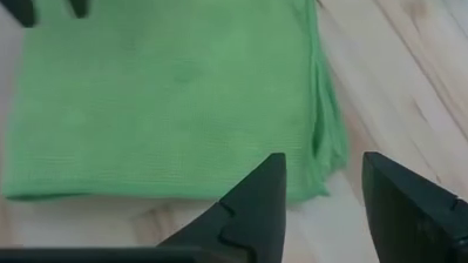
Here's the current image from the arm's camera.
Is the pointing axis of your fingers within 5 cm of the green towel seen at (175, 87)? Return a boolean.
false
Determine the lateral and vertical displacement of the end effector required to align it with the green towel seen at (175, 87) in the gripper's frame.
left by 8.2 cm, then down by 2.3 cm
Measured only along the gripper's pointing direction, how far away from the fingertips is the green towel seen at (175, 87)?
13.8 cm
